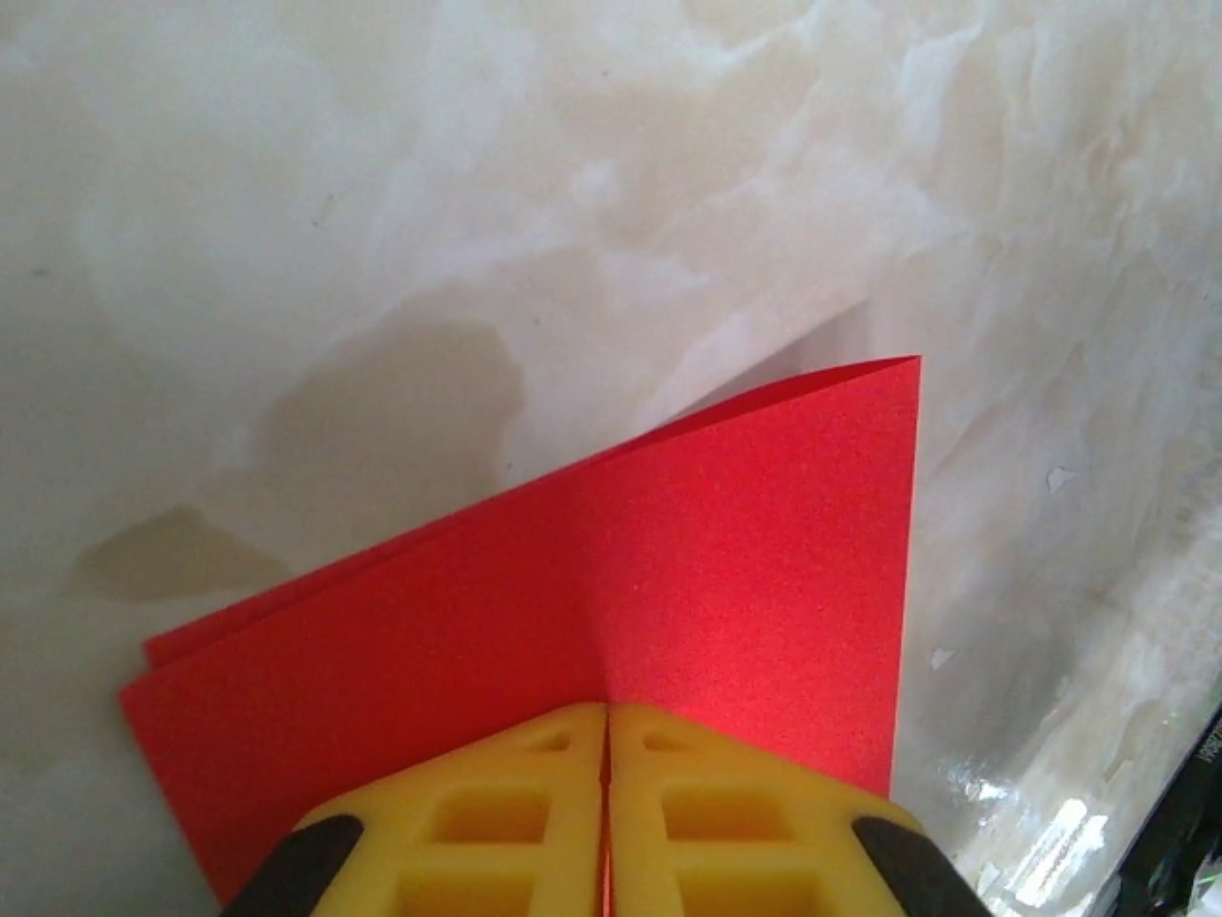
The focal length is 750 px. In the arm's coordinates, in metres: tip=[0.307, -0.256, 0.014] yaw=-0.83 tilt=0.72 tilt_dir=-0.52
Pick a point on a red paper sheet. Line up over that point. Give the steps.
Red paper sheet: pixel (707, 572)
Going straight down, the gripper lands at: (601, 736)
Gap right in the image ≈ 0.015 m
Gap up in the image ≈ 0.019 m
Image right, in the arm's axes = (cos(yaw), sin(yaw)) = (cos(-0.83), sin(-0.83)) = (0.675, -0.738)
Image up, in the arm's axes = (-sin(yaw), cos(yaw)) = (0.738, 0.675)
Move = gap right * image right + gap up * image up = 0.015 * (0.675, -0.738) + 0.019 * (0.738, 0.675) = (0.024, 0.002) m
Target = tip + move = (0.307, -0.256) + (0.024, 0.002) = (0.331, -0.254) m
Distance to move = sqrt(0.024^2 + 0.002^2) = 0.024 m
Lined up to begin with (within 0.02 m)? 0.024 >= 0.02, so no
